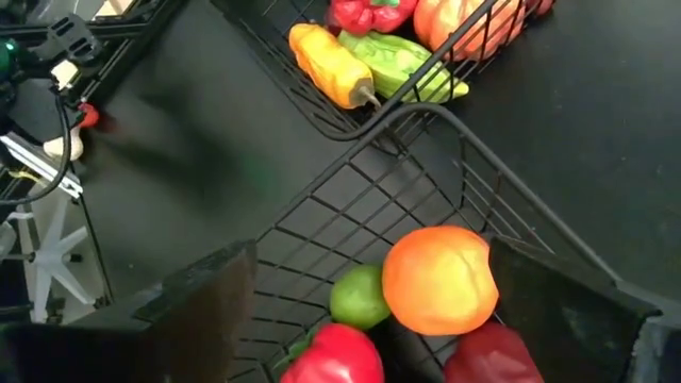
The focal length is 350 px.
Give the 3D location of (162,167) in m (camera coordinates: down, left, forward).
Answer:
(-0.033, 0.243, 0.455)

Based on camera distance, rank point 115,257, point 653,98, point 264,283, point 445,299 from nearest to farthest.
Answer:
point 445,299 < point 653,98 < point 264,283 < point 115,257

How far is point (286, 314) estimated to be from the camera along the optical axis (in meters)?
0.33

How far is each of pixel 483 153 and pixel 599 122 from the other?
0.16 meters

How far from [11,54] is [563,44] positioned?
51.2cm

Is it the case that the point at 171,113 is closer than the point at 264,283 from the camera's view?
No

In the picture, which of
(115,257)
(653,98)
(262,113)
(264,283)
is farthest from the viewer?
(115,257)

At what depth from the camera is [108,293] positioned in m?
0.45

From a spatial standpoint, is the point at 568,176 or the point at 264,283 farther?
the point at 264,283

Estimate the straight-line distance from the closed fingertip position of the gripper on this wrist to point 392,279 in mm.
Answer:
125

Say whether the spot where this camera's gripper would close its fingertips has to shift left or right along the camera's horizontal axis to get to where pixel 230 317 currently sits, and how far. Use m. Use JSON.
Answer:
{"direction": "left", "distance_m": 0.040}

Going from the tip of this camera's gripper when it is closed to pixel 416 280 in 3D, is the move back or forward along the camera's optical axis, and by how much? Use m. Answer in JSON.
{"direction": "forward", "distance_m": 0.105}

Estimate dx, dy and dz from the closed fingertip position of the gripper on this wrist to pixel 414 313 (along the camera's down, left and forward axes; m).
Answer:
(0.057, -0.032, 0.108)

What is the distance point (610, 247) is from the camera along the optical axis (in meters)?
0.23

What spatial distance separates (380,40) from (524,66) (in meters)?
0.12

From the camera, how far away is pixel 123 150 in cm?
50.2

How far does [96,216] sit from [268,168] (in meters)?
0.31

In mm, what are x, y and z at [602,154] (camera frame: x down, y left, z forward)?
(-27, -184, 246)

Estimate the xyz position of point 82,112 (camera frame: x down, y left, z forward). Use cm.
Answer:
(-9.0, 29.6, 38.5)

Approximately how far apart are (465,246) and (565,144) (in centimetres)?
12.3

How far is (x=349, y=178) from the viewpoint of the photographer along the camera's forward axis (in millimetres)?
329

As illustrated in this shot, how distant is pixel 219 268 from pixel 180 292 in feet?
0.04

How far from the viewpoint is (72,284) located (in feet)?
5.52

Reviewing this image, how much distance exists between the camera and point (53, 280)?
5.716 feet

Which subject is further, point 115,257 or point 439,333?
point 115,257

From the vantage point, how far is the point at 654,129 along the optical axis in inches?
9.32

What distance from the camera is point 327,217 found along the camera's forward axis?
330mm
